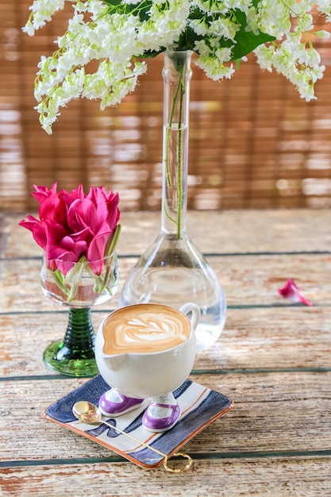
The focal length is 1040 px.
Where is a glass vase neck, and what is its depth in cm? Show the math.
Position in the image: (175, 141)
Endpoints: (174, 235), (177, 52)
Apparent span = √((177 − 174)² + (235 − 52)²) = 183 px
Real span ≈ 17.5 cm
Distance from the camera = focal length × real span / apparent span = 1040 × 17.5 / 183 = 99.5 cm
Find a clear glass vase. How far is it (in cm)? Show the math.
Position in the image: (174, 244)
Endpoints: (171, 53), (198, 351)
Apparent span = √((198 − 171)² + (351 − 53)²) = 299 px
Real span ≈ 29.5 cm
Distance from the camera = focal length × real span / apparent span = 1040 × 29.5 / 299 = 102.6 cm
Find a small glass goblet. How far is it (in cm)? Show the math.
Position in the image: (78, 302)
Endpoints: (69, 375), (83, 260)
Apparent span = √((83 − 69)² + (375 − 260)²) = 116 px
Real span ≈ 11.0 cm
Distance from the camera = focal length × real span / apparent span = 1040 × 11.0 / 116 = 98.6 cm
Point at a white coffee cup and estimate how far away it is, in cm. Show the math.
Position in the image: (147, 348)
Endpoints: (100, 371), (198, 321)
Apparent span = √((198 − 100)² + (371 − 321)²) = 110 px
Real span ≈ 9.4 cm
Distance from the camera = focal length × real span / apparent span = 1040 × 9.4 / 110 = 88.9 cm
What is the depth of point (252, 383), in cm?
99.2
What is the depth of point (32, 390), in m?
0.975
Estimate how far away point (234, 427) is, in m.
0.924
